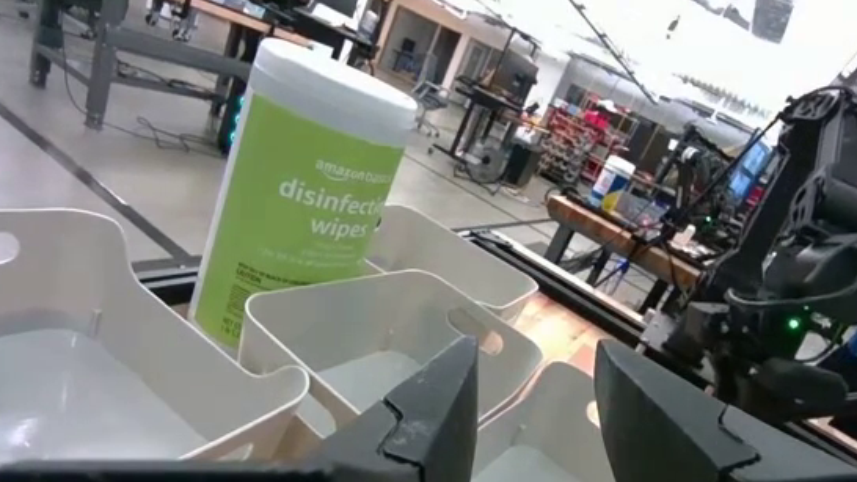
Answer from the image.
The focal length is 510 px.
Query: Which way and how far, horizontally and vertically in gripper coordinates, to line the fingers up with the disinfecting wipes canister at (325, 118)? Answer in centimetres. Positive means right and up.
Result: [-11.0, 4.4]
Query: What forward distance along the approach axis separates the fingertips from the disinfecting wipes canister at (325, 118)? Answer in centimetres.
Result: 21.4
